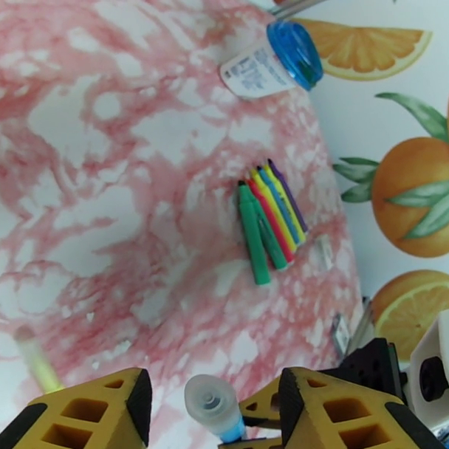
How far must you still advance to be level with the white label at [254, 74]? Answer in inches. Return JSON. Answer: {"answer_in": 12.8}
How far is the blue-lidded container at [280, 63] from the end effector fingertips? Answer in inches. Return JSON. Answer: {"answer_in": 12.8}
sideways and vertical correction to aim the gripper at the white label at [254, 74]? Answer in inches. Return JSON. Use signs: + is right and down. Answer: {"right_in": 1.8, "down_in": -3.6}
